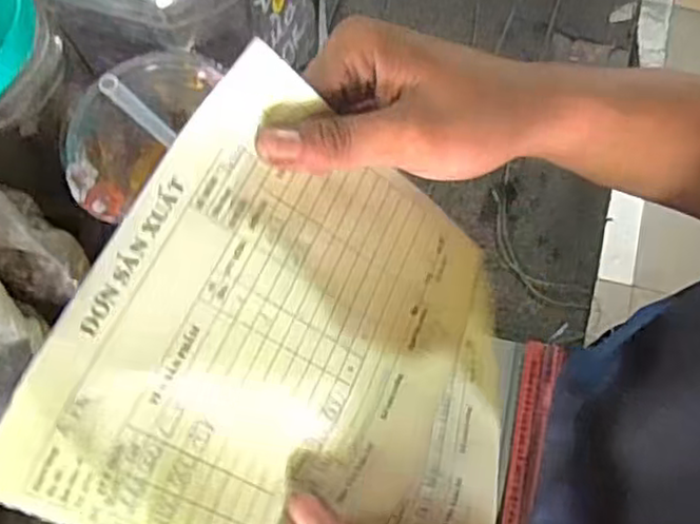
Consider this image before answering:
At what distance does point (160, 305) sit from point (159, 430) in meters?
0.048

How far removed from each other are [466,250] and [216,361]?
0.144 meters

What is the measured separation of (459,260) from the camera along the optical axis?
368mm

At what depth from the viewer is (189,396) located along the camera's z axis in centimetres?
28.8

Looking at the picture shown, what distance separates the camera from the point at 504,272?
0.552m

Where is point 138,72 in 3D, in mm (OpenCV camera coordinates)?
(-133, -120, 474)

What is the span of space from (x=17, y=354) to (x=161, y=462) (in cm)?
20.6

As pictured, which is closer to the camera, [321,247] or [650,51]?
[321,247]

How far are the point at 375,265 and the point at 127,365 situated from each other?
0.390 feet

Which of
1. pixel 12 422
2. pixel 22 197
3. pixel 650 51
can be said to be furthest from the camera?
pixel 650 51

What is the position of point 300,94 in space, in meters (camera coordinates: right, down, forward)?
(-0.021, -0.072, 0.318)

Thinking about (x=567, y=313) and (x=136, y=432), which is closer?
(x=136, y=432)

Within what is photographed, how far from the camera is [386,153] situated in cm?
31.9

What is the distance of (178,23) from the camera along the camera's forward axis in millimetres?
452

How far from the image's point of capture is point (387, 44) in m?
0.326

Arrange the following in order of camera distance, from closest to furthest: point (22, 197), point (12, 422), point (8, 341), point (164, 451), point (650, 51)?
point (12, 422)
point (164, 451)
point (8, 341)
point (22, 197)
point (650, 51)

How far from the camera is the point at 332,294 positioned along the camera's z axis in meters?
0.325

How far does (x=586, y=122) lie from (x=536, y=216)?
0.226 m

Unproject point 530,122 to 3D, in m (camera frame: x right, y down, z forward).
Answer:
(0.083, -0.064, 0.334)

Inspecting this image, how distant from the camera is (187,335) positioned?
29.1cm

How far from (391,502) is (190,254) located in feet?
0.457

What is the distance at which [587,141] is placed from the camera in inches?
13.94

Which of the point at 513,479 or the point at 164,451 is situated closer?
the point at 164,451
